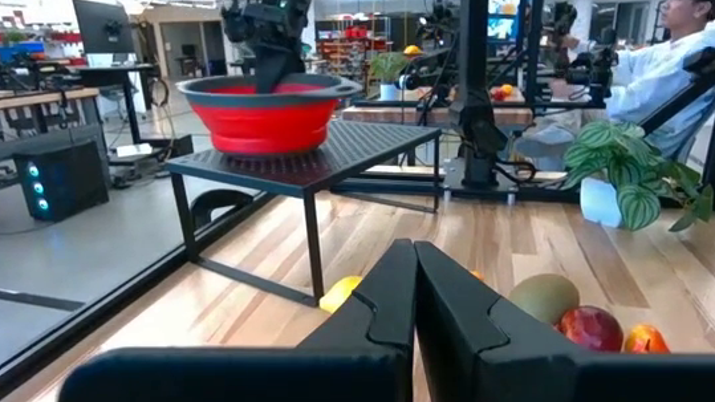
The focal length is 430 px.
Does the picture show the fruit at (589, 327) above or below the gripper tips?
below
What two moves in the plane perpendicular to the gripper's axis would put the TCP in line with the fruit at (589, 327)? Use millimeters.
167 to the right; 170 down
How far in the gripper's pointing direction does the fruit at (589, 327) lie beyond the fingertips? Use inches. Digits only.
7.8
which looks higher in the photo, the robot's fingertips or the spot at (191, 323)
the robot's fingertips
